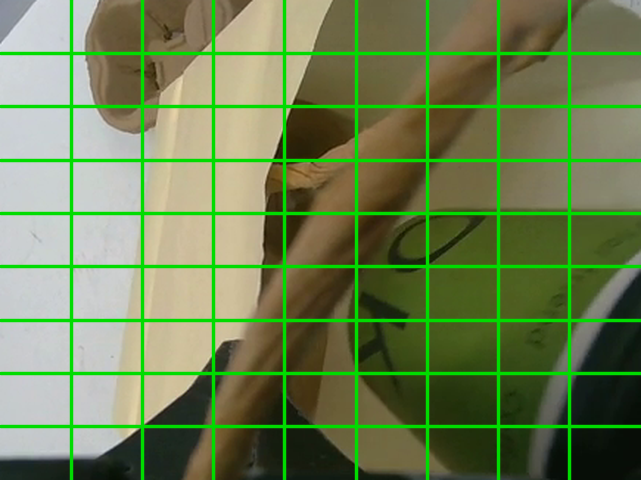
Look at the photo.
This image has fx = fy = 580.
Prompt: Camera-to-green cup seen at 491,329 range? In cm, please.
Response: 8.2

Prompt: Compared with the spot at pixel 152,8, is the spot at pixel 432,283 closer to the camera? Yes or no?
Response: Yes

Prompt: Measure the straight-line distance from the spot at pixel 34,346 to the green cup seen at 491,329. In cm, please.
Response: 52.6

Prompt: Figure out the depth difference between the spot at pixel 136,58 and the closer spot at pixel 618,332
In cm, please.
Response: 37.3

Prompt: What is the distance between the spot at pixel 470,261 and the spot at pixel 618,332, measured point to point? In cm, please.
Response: 3.1

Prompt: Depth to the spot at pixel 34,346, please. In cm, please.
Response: 51.2

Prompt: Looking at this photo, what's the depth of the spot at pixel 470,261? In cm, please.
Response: 9.4

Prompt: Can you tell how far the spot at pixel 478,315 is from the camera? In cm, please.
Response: 8.5

